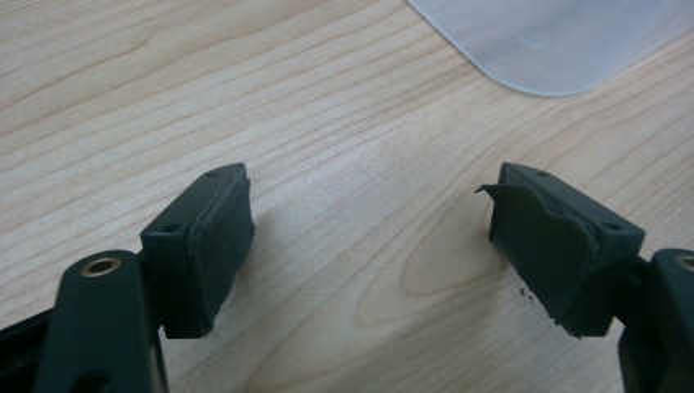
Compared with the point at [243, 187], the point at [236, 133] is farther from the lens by 33 millimetres.
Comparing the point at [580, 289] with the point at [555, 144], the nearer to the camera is the point at [580, 289].
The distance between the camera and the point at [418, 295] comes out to 99 millimetres.
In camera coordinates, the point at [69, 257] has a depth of 102 millimetres.
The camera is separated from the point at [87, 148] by 117 millimetres.
